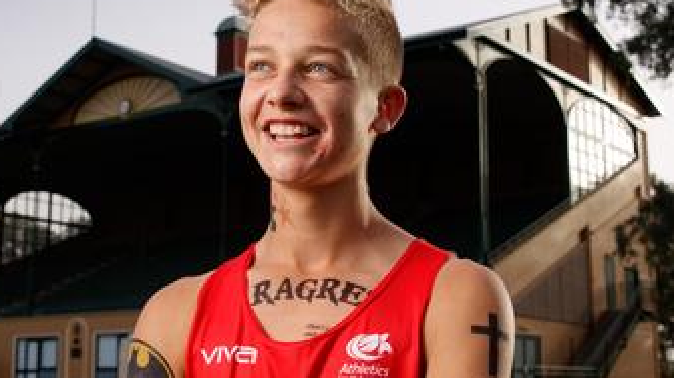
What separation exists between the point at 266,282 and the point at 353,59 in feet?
1.66

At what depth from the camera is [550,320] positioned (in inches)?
1314

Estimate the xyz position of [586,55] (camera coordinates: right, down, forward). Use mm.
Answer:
(9155, -4903, 38429)

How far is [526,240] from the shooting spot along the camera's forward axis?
32.0 meters

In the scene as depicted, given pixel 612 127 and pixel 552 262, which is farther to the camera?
pixel 612 127

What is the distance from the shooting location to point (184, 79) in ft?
108

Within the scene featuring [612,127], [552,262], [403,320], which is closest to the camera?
[403,320]

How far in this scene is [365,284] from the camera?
2.11 m

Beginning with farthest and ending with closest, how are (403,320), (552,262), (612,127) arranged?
(612,127)
(552,262)
(403,320)

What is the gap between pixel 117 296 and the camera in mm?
38043

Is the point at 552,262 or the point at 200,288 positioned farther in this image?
the point at 552,262

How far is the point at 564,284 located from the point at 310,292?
33.5 meters

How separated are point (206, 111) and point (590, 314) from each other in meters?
15.3

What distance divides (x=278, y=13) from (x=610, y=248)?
3755 centimetres

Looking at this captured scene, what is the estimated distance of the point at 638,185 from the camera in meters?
40.6

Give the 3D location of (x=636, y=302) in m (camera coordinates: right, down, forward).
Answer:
(11.18, 4.27, 38.64)

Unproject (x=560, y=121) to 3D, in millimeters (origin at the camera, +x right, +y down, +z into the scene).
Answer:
(8060, -2419, 37607)

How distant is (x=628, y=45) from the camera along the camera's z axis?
24.6 meters

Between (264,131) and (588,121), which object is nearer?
(264,131)

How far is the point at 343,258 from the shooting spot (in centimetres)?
217

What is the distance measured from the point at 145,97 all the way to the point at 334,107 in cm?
3351

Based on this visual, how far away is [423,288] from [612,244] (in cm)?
3778

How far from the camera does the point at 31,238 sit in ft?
152
